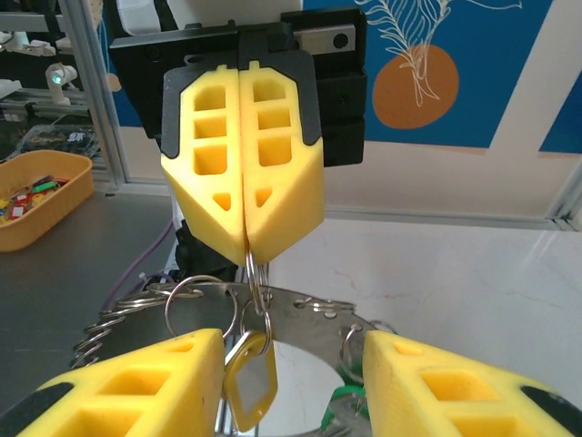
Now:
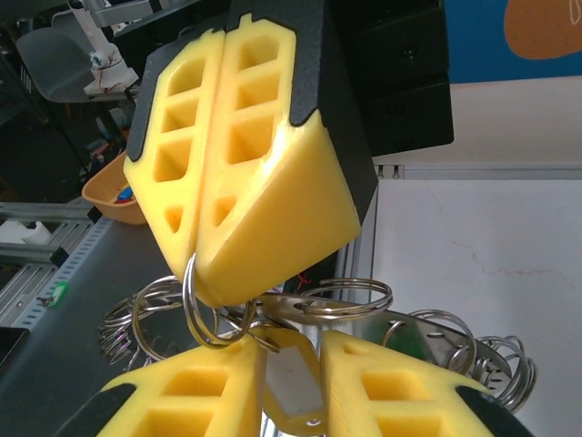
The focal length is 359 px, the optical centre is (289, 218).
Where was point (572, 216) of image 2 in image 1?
[422, 251]
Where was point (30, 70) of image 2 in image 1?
out of view
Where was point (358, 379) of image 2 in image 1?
on the gripper
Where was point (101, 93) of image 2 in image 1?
out of view
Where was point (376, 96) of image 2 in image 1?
hidden
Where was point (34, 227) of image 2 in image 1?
out of view
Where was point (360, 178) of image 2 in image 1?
moved
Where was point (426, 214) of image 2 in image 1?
[313, 247]
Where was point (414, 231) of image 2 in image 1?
[302, 262]
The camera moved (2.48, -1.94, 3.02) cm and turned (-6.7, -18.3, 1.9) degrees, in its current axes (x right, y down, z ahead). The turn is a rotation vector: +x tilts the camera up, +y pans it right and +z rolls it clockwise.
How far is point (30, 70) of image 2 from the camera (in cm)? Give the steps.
In image 1: out of view, so can't triangulate
Depth ≈ 169.5 cm
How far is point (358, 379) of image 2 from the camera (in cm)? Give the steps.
In image 1: it moves with the camera, so can't triangulate
Depth ≈ 6.8 cm
